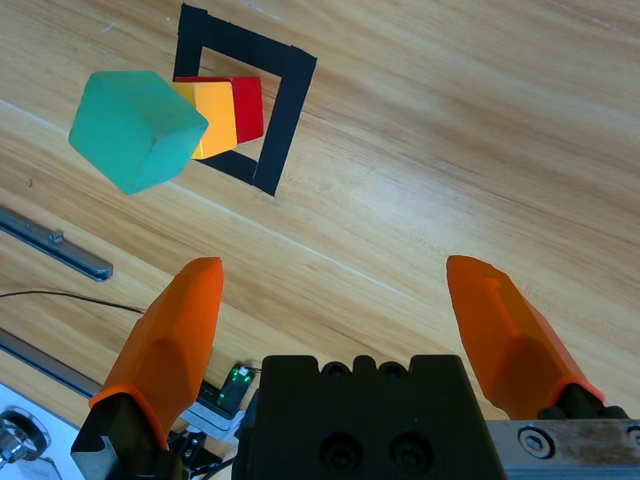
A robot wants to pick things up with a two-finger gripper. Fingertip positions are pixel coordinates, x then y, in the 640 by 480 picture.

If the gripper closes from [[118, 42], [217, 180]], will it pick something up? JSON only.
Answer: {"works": true}

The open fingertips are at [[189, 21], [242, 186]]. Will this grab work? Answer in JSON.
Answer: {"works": false, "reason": "slips"}

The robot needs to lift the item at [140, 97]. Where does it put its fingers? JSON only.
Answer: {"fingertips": [[138, 45], [184, 198]]}

